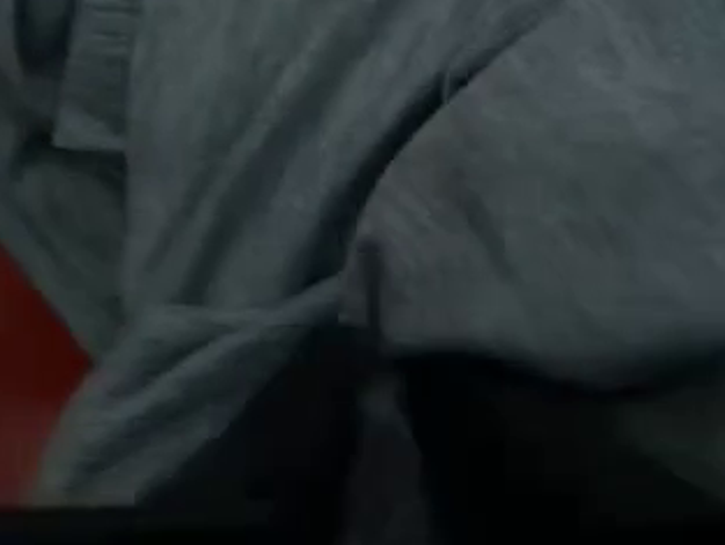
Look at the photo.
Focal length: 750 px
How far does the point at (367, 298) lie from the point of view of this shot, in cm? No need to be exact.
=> 10 centimeters.
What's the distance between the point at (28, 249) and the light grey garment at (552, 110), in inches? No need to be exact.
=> 4 inches.
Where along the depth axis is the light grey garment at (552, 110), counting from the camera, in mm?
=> 100 millimeters.
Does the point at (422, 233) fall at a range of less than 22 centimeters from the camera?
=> Yes.
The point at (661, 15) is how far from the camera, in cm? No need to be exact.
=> 10 centimeters.
